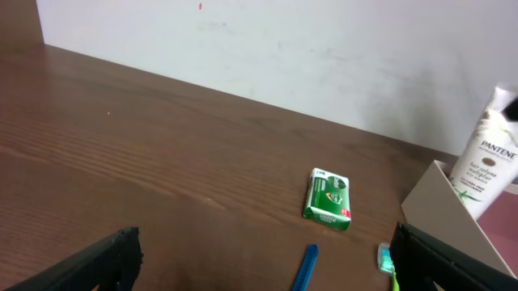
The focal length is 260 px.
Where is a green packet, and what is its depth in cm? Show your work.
Pixel: (326, 207)
Edge pixels: (307, 192), (349, 206)
Size in the image = sqrt((349 - 307)^2 + (206 - 192)^2) = 44 px
True size: about 5.6 cm
Depth = focal length * true size / size in the image = 260 * 5.6 / 44 = 33.1 cm
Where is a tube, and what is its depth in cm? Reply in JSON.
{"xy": [484, 170], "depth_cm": 29.6}
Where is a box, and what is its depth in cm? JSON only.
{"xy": [435, 212], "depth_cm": 32.5}
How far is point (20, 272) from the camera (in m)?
0.214
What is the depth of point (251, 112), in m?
0.563
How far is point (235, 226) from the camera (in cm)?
30.5
